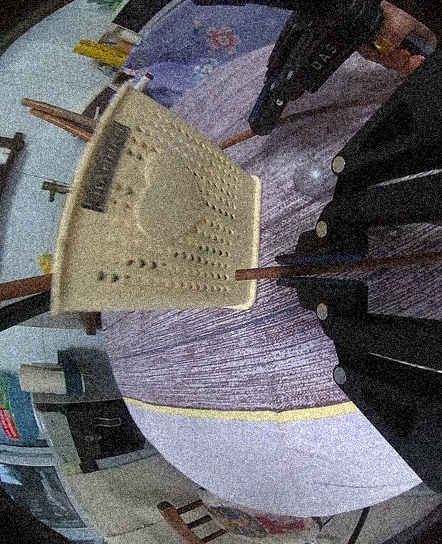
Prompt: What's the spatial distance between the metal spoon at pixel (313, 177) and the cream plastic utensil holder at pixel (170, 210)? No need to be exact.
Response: 0.11 metres

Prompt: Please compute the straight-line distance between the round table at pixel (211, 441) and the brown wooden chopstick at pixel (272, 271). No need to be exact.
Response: 0.22 metres

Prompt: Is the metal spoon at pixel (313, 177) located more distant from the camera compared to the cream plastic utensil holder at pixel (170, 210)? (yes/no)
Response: yes

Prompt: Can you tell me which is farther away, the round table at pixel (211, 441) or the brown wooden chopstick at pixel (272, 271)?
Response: the round table

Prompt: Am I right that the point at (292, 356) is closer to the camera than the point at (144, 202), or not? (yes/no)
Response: no

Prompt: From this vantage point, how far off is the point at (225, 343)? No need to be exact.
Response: 0.20 metres

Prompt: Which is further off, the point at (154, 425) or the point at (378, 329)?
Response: the point at (154, 425)

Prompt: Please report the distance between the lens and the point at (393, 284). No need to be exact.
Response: 0.11 metres

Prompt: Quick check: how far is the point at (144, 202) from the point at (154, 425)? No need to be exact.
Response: 0.35 metres

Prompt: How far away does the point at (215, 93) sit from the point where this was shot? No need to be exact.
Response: 0.28 metres

